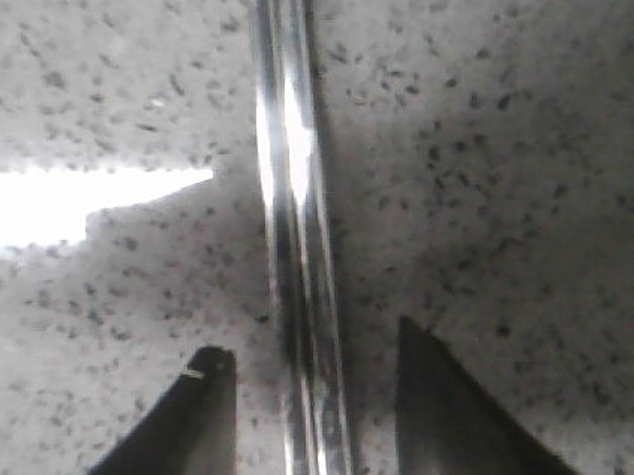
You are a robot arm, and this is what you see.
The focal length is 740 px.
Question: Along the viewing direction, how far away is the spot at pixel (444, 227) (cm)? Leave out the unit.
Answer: 13.2

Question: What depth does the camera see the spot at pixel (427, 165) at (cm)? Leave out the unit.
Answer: 12.9

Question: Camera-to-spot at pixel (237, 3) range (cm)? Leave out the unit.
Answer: 12.3

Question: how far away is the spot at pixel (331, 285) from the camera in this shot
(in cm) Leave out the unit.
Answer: 13.5

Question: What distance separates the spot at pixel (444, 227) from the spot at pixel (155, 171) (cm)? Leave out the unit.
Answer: 5.3

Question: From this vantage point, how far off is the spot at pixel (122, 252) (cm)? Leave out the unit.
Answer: 13.5

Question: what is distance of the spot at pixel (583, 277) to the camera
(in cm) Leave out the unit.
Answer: 13.4

